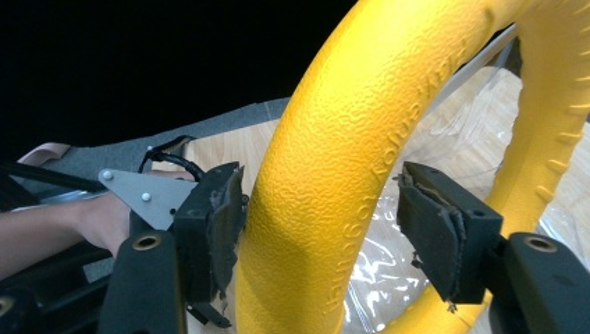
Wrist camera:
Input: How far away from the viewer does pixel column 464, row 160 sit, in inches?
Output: 15.2
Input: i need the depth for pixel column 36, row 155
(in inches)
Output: 54.7
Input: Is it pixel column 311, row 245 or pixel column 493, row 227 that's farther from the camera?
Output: pixel column 311, row 245
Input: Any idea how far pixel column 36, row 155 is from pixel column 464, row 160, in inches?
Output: 68.2
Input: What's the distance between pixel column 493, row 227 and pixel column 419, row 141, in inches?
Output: 14.9
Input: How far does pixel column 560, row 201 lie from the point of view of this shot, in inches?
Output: 13.2
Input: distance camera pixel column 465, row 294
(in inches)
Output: 3.0
